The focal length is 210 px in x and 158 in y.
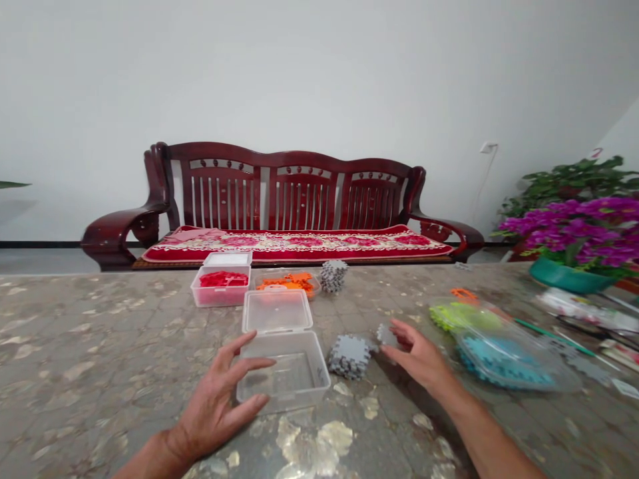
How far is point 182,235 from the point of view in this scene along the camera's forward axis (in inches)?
43.05

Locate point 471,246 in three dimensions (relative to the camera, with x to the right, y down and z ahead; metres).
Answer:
(0.815, 0.050, 1.197)

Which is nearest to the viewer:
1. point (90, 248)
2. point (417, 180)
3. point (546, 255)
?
point (90, 248)

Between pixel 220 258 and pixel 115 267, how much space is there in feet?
1.987

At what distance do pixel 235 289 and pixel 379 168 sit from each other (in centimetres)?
141.4

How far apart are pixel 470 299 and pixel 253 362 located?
0.616 metres

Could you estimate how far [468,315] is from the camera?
1.620 ft

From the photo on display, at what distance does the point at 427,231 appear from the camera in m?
1.460

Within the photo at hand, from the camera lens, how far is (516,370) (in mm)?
391

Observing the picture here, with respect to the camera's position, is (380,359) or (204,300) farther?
(204,300)

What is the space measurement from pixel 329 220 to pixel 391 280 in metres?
0.886

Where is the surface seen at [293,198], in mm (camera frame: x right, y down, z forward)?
(-174, -352, 1354)

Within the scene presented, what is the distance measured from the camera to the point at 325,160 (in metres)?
1.315

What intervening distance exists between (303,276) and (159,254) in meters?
0.704

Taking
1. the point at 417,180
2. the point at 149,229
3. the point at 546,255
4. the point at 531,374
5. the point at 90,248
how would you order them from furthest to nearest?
the point at 417,180 > the point at 149,229 > the point at 546,255 > the point at 90,248 > the point at 531,374

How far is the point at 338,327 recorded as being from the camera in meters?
0.465

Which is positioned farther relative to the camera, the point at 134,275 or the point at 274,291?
the point at 134,275

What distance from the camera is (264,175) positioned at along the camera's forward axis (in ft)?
4.157

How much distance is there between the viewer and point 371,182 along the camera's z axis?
1.485 metres

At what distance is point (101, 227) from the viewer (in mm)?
739

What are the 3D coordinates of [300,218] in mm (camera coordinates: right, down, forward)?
(-131, -188, 1413)

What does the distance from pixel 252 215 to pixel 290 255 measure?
546 mm

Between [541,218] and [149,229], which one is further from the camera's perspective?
[149,229]
